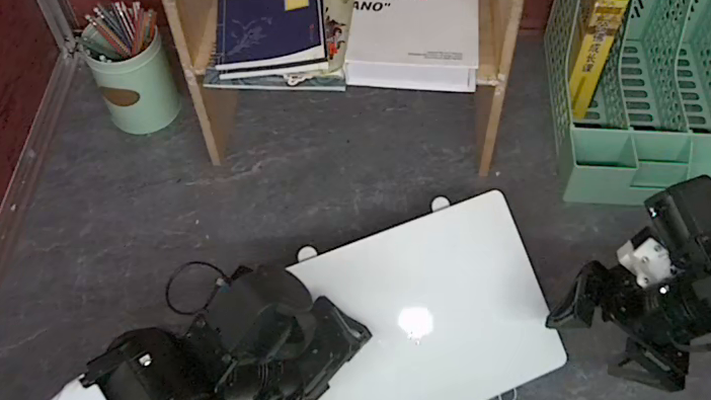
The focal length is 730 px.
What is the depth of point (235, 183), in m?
1.051
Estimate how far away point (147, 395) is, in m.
0.522
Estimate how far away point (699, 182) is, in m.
0.649
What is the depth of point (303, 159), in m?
1.071
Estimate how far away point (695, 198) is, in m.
0.643
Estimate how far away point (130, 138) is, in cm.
109.7
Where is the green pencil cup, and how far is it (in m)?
(148, 103), 1.063 m
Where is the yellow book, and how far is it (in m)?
(585, 89), 1.061 m
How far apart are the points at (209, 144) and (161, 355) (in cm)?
49.9
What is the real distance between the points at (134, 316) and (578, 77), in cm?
67.6
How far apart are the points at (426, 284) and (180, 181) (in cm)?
40.6
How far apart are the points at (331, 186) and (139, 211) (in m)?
0.268
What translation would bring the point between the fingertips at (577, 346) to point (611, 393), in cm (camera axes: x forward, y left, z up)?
9.2, -6.3, -8.5
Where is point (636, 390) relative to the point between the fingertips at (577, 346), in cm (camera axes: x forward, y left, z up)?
9.7, -9.5, -8.4
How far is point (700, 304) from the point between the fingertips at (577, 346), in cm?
17.3
